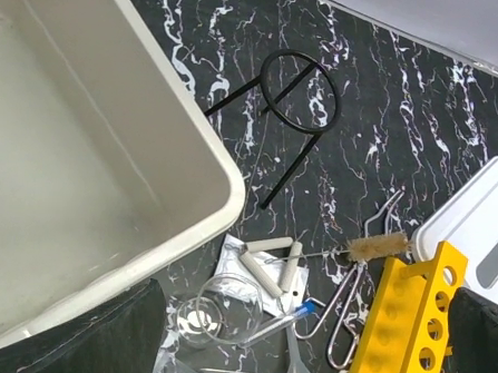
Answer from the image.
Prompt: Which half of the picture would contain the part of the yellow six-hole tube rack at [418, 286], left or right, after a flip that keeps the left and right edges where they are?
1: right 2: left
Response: 1: right

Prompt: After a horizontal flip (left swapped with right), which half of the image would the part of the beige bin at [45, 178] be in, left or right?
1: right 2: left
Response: 1: right

